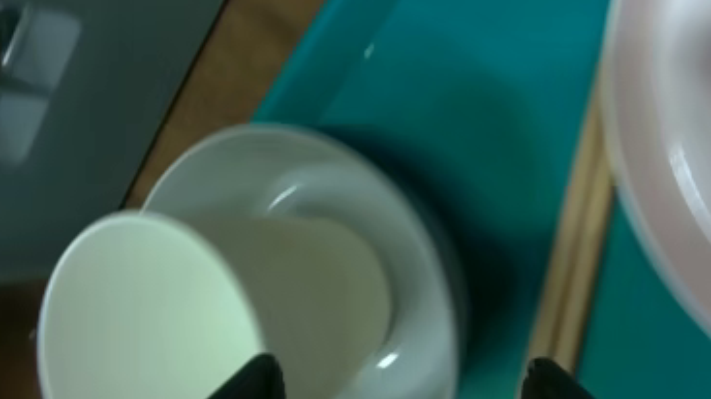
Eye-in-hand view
Compute the depth of pixel (24, 243) in camera coordinates.
(a) 10.4 inches (b) 17.7 inches (c) 6.1 inches
a
If I'm looking through this camera, how far away is pixel (586, 351)?
(a) 2.6 inches (b) 7.7 inches (c) 4.5 inches
b
Of the two, pixel (328, 109) and pixel (10, 337), which one is farther back?
(a) pixel (328, 109) (b) pixel (10, 337)
b
How far back from the lens is pixel (51, 128)?
(a) 9.3 inches (b) 18.3 inches
a
Say the depth of pixel (477, 177).
(a) 14.6 inches (b) 8.1 inches (c) 26.0 inches (d) 46.5 inches
b
How far back from the lens is pixel (343, 47)?
(a) 8.7 inches (b) 2.2 inches (c) 4.4 inches
a
